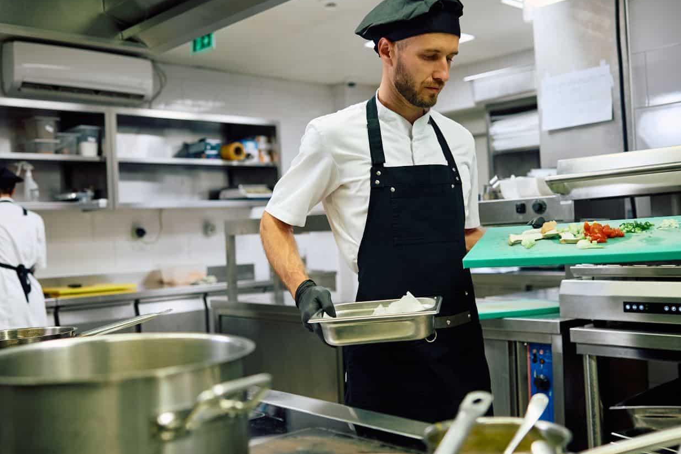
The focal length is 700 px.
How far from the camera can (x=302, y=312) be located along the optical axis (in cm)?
157

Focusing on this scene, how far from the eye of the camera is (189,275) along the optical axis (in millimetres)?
5705

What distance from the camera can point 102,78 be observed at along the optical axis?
5090 mm

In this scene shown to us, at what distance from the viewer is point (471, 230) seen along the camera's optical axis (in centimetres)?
218

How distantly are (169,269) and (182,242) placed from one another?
48cm

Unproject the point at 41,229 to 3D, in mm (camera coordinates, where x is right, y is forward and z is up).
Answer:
(-1952, 4552, -18)

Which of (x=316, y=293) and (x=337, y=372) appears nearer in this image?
(x=316, y=293)

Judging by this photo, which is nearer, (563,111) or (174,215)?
(563,111)

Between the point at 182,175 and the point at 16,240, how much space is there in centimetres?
200

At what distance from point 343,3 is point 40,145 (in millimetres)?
2371

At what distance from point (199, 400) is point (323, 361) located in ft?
9.16

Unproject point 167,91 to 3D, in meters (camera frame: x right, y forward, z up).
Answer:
(-1.48, 5.96, 1.15)

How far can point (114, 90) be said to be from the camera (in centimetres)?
521

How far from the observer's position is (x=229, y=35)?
511 centimetres

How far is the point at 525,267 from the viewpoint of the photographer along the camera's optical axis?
400 centimetres

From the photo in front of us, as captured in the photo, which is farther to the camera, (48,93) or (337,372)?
(48,93)

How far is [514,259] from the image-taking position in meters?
2.11

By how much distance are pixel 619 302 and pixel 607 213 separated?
95 centimetres

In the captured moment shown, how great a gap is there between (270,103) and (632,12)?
162 inches

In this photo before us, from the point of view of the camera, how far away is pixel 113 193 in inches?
205

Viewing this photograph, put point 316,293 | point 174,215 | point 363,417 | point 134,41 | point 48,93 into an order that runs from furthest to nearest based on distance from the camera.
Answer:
1. point 174,215
2. point 48,93
3. point 134,41
4. point 316,293
5. point 363,417

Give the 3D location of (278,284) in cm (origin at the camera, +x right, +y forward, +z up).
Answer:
(-36, 408, -34)

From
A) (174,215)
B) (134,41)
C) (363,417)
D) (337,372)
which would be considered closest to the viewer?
(363,417)
